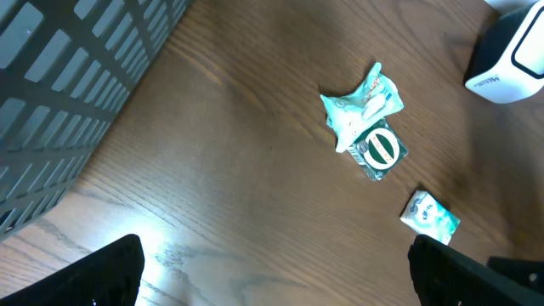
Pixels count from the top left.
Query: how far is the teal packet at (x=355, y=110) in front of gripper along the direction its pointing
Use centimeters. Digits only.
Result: 26.9
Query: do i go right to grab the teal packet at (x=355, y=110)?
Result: yep
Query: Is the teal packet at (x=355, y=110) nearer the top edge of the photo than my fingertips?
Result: yep
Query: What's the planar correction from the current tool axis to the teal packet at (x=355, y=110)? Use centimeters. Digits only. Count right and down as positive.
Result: 10.3, 3.2
